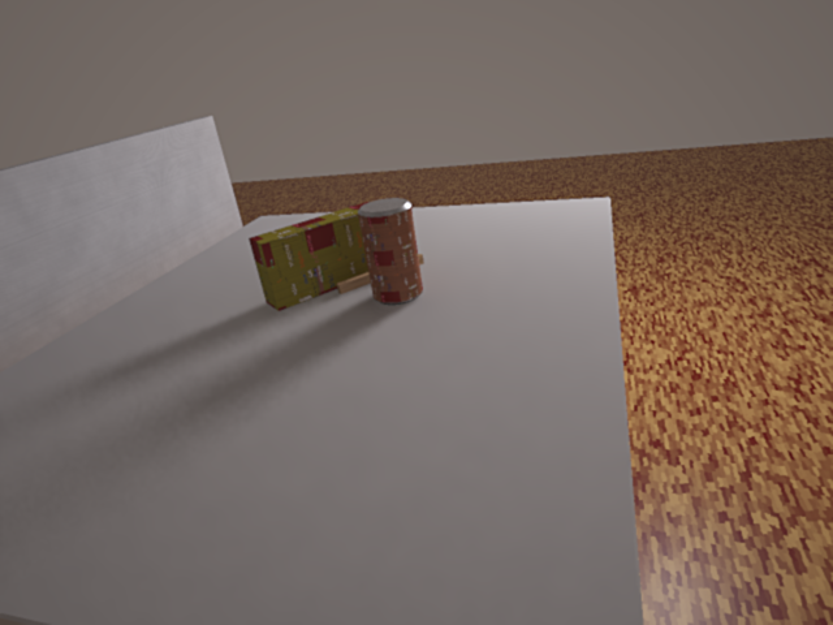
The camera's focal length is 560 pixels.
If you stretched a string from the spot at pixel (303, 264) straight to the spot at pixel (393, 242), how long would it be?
Around 14.3 centimeters.
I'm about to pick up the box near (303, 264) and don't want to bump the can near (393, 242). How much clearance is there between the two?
Around 5.8 centimeters.
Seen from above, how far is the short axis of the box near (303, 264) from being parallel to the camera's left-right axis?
Around 57 degrees.
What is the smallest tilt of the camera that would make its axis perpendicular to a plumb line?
Around 26 degrees.
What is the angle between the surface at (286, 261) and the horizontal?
Around 90 degrees.
